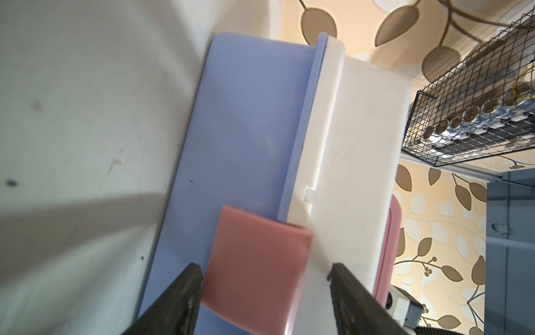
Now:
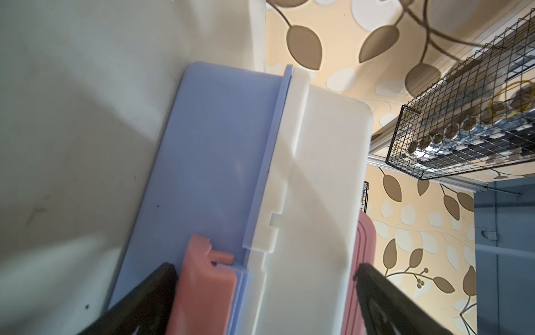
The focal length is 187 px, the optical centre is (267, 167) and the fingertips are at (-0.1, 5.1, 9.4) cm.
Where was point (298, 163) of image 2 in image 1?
[332, 138]
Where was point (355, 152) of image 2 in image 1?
[392, 126]
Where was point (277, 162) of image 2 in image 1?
[310, 137]
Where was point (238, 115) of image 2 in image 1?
[273, 88]
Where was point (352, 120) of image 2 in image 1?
[389, 92]
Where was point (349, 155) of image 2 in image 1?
[385, 130]
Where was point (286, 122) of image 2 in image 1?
[321, 94]
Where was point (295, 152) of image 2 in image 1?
[329, 126]
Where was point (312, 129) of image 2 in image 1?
[344, 101]
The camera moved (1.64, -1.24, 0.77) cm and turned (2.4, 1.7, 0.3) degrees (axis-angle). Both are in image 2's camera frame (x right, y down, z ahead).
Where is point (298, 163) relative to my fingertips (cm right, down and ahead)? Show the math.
In image 1: (332, 138)
Lens distortion: small
With the camera's turn undone = (332, 138) rotated by (-2.4, -1.7, -0.3) degrees = (325, 146)
Parallax in x = 325 − 298 = 27 px
Pixels from centre = 325 − 267 = 58 px
Depth = (focal length × move right − pixels from centre × move ahead) / parallax = (187 × 1.64 − 58 × 0.77) / 27 = (306.68 − 44.66) / 27 = 262.02 / 27 = 9.7 cm
Right of the camera = (x − centre x) × depth / focal length = (298 − 267) × 9.7 / 187 = 1.6 cm
Down from the camera = (y − centre y) × depth / focal length = (163 − 167) × 9.7 / 187 = -0.2 cm
Offset = (right, down, depth) − fingertips = (1.6, -0.2, 9.7) − (-0.1, 5.1, 9.4) = (1.7, -5.3, 0.3) cm
If I closed now, would that point be between the fingertips? no
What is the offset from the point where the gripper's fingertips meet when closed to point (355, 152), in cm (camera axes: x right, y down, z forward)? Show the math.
In image 1: (392, 126)
Lens distortion: small, but non-square pixels can throw off triangulation
Estimated depth ≈ 9.7 cm
Right of the camera = (x − centre x) × depth / focal length = (355 − 267) × 9.7 / 187 = 4.6 cm
Down from the camera = (y − centre y) × depth / focal length = (152 − 167) × 9.7 / 187 = -0.8 cm
Offset = (right, down, depth) − fingertips = (4.6, -0.8, 9.7) − (-0.1, 5.1, 9.4) = (4.7, -5.9, 0.3) cm
If I closed now, would that point be between the fingertips? no
